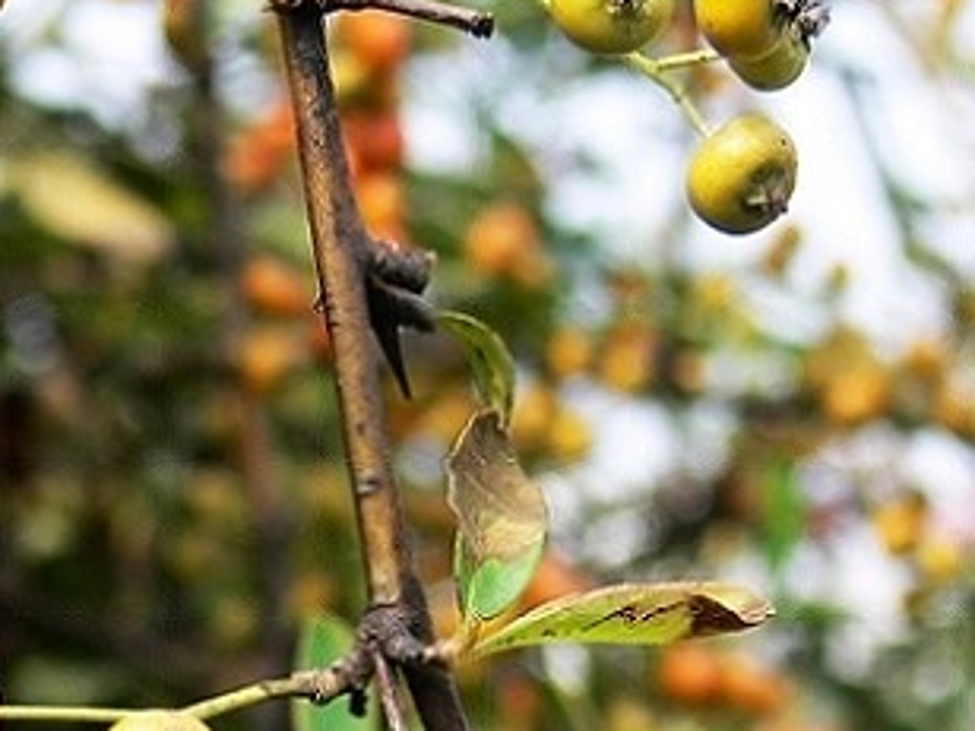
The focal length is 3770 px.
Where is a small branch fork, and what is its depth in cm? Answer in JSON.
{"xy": [359, 393], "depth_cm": 19.8}
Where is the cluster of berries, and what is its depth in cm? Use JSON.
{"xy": [723, 4], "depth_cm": 21.0}
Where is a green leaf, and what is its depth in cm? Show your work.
Location: (631, 615)
Edge pixels: (476, 643), (767, 602)
Apparent size = sqrt((767 - 476)^2 + (643 - 602)^2) = 294 px
Real size: about 1.6 cm
Distance = focal length * real size / apparent size = 3770 * 1.6 / 294 = 20.5 cm
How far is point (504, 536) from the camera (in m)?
0.212
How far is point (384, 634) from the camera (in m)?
0.195
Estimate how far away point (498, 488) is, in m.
0.215
